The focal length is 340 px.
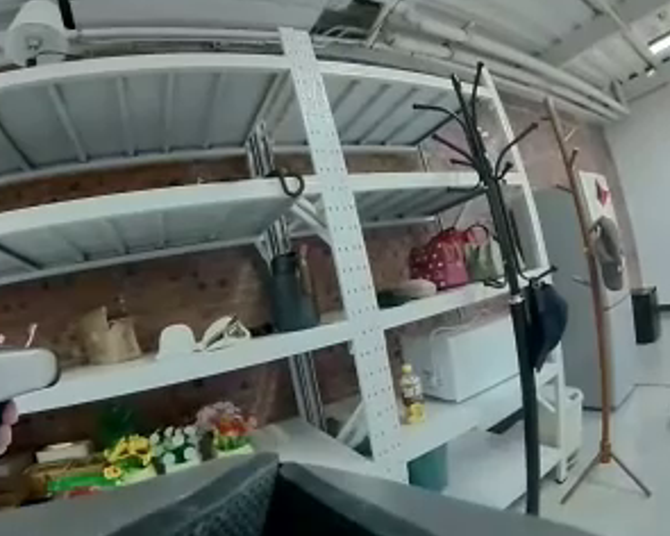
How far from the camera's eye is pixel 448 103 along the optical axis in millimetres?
1517

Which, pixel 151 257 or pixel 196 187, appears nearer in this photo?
pixel 196 187

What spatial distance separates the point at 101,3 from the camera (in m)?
1.074

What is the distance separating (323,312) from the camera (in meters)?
1.590

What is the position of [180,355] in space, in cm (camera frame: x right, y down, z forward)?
(-37.4, 21.3, 76.2)

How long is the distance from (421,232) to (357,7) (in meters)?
1.320

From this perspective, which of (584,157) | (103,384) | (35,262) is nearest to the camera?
(103,384)

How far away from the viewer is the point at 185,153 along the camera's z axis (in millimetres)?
1352

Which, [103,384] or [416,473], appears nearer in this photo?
[103,384]

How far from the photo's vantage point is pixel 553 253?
6.940 feet

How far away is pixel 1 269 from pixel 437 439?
1.614 meters

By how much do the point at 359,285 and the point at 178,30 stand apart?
1.455 meters

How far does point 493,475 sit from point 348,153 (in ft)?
5.563

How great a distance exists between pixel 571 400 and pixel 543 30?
2.921 meters

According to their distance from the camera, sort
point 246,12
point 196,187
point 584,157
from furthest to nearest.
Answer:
point 584,157
point 246,12
point 196,187

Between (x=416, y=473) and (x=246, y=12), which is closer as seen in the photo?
(x=416, y=473)

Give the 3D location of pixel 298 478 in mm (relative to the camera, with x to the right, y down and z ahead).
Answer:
(-9, 62, 90)

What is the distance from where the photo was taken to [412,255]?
145.7cm

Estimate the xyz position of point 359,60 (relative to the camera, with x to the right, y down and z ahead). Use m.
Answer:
(0.180, -1.283, 1.974)

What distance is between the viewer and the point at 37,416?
982mm

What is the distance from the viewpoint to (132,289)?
1.241m

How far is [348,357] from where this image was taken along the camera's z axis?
1.642 meters

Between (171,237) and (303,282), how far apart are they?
582mm
